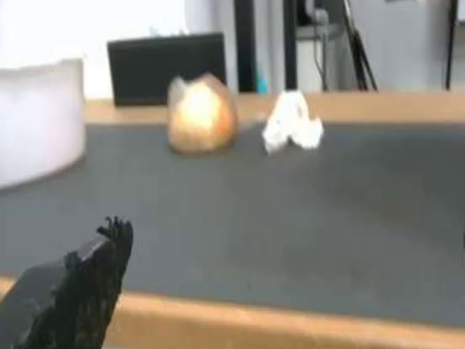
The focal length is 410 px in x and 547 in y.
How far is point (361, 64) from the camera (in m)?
2.592
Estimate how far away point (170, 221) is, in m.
0.334
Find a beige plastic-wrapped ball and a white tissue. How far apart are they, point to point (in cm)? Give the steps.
Beige plastic-wrapped ball: pixel (203, 120), depth: about 47.4 cm
White tissue: pixel (287, 124), depth: about 48.8 cm
Difference across the image: about 9.8 cm
Depth difference = 48.8 - 47.4 = 1.4 cm
Straight-line distance = sqrt(difference across the image^2 + depth difference^2) = sqrt(9.8^2 + 1.4^2) = 9.9 cm
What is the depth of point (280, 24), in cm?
147.5
